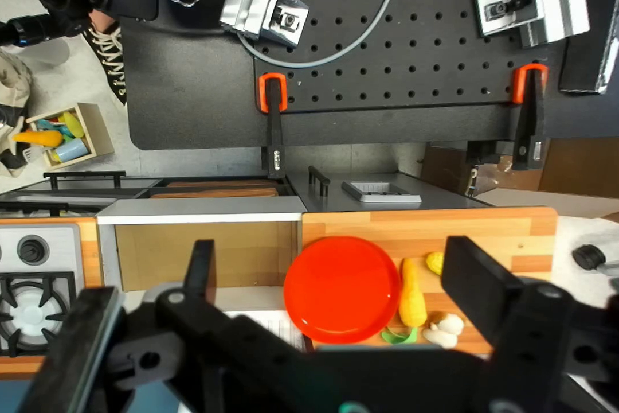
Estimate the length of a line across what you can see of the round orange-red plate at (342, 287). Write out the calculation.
Real span ~ 18.5 cm
Opposite edges: (283, 290), (400, 290)
Apparent span = 400 - 283 = 117 px
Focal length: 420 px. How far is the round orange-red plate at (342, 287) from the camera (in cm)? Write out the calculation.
Depth = focal length * real span / apparent span = 420 * 18.5 / 117 = 66.4 cm
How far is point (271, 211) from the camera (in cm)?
74.4
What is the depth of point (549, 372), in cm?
8.2
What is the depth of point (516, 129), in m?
0.477
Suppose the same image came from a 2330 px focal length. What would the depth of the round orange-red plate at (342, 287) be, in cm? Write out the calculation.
Depth = focal length * real span / apparent span = 2330 * 18.5 / 117 = 368.4 cm
